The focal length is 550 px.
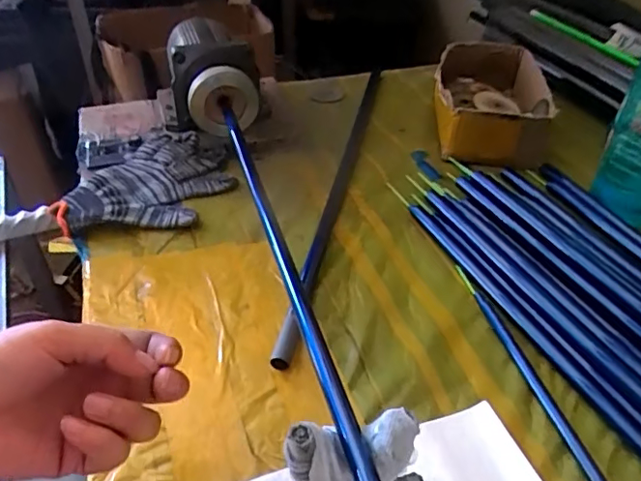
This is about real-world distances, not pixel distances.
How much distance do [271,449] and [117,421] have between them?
4.69 inches

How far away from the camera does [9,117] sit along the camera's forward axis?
4.613 ft

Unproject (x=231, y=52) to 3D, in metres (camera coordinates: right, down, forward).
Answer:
(-0.097, -0.205, 0.604)

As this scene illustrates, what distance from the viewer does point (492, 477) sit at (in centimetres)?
35.7

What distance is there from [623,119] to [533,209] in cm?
11.9

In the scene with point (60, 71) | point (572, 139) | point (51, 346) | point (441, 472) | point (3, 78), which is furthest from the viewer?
point (3, 78)

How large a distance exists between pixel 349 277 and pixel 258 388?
13.3 centimetres

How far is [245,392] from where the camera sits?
0.401 m

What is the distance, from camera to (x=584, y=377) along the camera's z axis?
0.416 metres

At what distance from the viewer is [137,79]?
39.61 inches

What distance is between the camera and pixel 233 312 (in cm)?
45.7

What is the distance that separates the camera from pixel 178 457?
0.368 meters

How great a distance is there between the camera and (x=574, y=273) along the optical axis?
0.470 m

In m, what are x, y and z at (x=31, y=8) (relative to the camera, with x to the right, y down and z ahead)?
(-0.626, -0.502, 1.197)

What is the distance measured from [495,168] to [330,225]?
20.7 centimetres

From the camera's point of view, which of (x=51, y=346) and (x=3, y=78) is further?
(x=3, y=78)

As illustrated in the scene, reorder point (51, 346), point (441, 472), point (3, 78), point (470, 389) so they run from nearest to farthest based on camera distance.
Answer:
point (51, 346), point (441, 472), point (470, 389), point (3, 78)

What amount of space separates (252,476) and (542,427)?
0.664 feet

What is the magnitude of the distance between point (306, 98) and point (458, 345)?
0.439 metres

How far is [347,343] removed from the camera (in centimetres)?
43.6

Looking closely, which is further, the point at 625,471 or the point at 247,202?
the point at 247,202

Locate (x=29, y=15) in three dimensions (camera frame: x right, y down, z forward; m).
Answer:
(-0.641, -0.496, 1.218)
